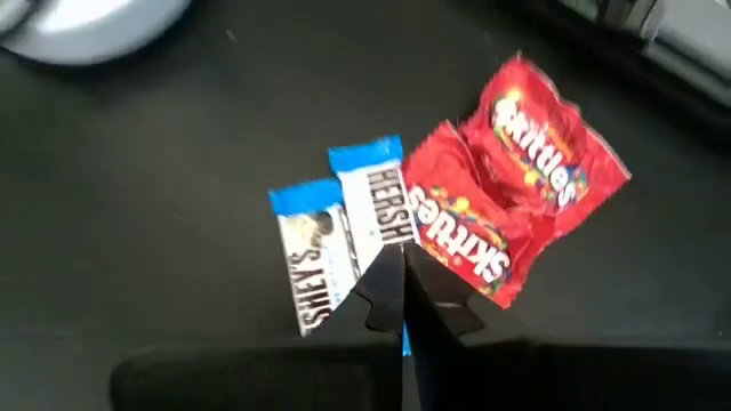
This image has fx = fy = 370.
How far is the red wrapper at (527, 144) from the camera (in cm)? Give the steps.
Physical span ≈ 7.4 cm
Edges: (482, 95), (590, 212)
Span in the image = sqrt((590 - 482)^2 + (212 - 95)^2) = 159 px
Distance from the camera = focal length * physical span / span in the image = 370 * 7.4 / 159 = 17.2 cm
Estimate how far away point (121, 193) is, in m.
0.175
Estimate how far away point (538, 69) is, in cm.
19.5
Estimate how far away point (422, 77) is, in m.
0.192
